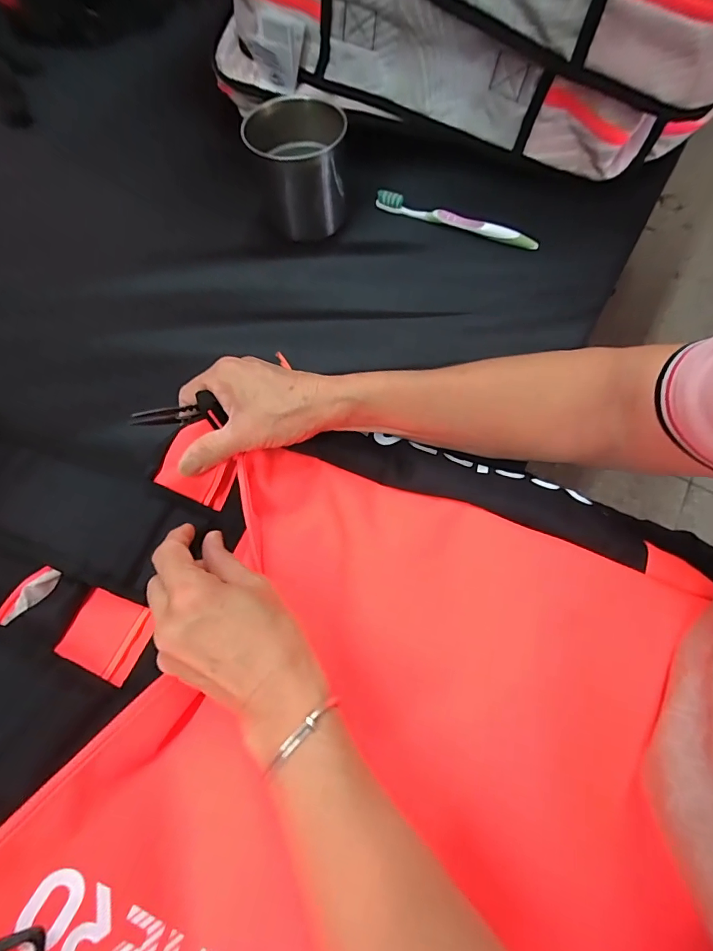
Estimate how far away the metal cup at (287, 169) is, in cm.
46.9
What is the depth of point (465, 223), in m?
0.48
